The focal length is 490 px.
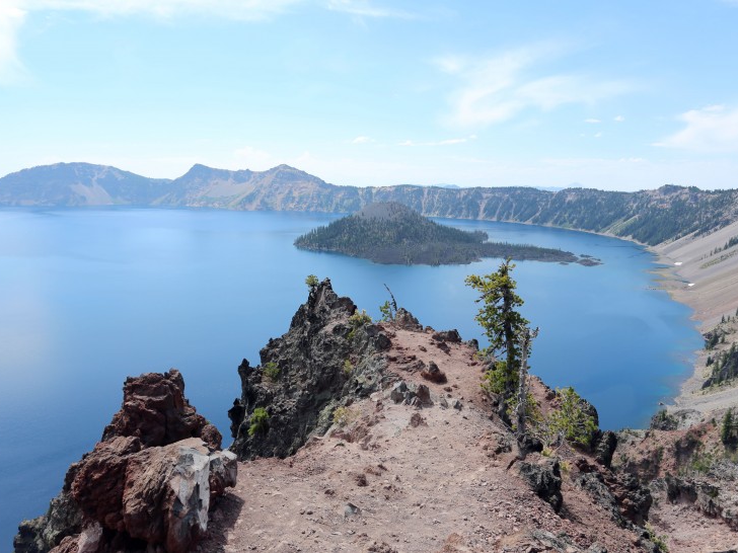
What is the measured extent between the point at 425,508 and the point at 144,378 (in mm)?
19810

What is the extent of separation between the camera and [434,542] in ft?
66.6

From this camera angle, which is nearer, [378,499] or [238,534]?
[238,534]

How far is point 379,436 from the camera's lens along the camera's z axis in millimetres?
31695

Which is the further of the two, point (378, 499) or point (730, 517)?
point (730, 517)

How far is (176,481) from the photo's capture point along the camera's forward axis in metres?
18.4

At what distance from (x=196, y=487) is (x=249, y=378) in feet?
139

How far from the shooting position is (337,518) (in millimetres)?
21316

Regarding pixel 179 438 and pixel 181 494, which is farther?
pixel 179 438

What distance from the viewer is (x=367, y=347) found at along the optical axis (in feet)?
154

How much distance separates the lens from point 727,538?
3192 cm

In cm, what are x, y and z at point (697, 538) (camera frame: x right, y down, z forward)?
(2234, 1787, 3337)

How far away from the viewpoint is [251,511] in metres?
21.1

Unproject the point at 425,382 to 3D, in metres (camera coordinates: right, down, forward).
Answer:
(4.58, 8.71, 39.96)

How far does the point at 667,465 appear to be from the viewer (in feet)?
234

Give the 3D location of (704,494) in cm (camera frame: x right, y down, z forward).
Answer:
(2542, 1666, 3729)

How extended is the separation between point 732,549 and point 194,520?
31.1 m

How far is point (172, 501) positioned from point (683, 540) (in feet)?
112

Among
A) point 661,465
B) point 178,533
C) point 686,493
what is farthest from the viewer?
point 661,465

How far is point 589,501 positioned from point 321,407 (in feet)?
87.0

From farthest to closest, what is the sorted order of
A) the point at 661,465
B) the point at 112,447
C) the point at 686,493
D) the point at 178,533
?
the point at 661,465 > the point at 686,493 > the point at 112,447 > the point at 178,533

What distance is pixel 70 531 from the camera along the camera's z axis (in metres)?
27.8

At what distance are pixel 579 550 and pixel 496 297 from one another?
22328 millimetres
